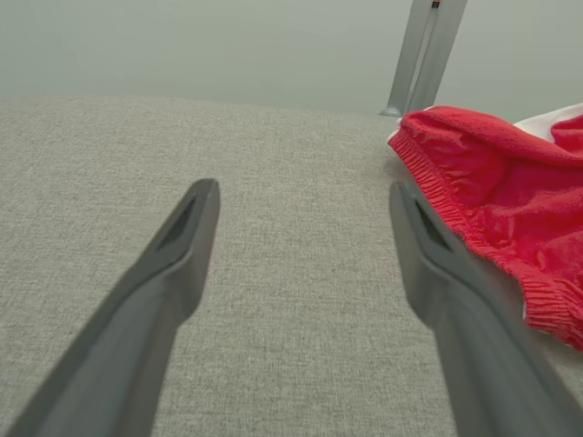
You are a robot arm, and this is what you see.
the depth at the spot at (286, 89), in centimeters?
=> 70.5 centimeters or so.
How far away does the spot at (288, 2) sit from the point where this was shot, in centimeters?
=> Looks like 61.1 centimeters.
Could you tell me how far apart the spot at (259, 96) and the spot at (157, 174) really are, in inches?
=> Straight line: 17.9 inches.
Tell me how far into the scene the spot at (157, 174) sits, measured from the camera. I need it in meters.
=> The spot at (157, 174) sits about 0.294 meters away.
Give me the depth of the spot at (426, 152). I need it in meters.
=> That's 0.284 meters.
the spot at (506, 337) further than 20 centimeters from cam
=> no
